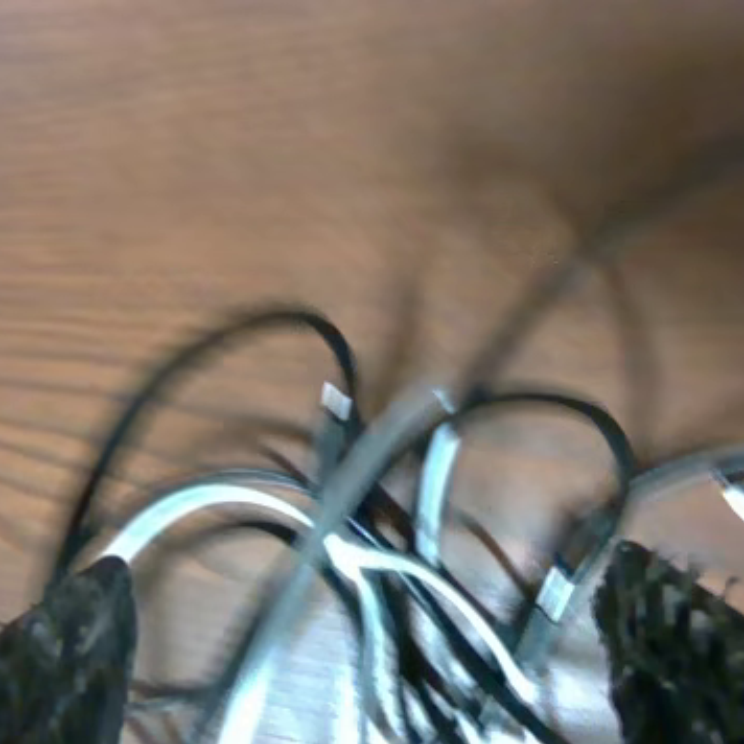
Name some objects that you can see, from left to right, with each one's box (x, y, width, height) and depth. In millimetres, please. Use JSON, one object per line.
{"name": "white cable", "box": [98, 483, 435, 215], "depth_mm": 234}
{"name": "white cable", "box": [414, 395, 48, 169], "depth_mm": 200}

